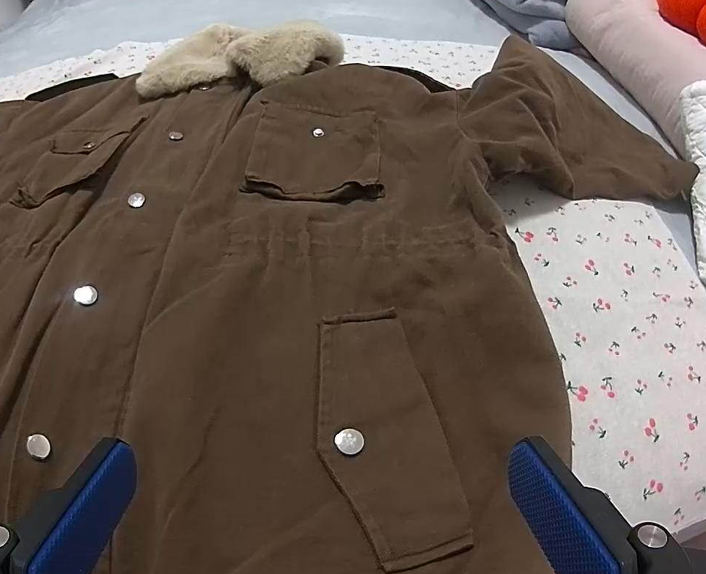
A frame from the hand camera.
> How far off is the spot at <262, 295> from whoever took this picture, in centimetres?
Depth: 28.8 cm.
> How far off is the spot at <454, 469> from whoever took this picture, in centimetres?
Depth: 22.4 cm.
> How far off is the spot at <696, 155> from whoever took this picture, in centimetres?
Depth: 42.8 cm.
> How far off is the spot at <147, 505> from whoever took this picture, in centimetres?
Depth: 20.0 cm.
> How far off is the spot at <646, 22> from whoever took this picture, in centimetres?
Depth: 56.7 cm.
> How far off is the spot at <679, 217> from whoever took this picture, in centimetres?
Depth: 42.7 cm.
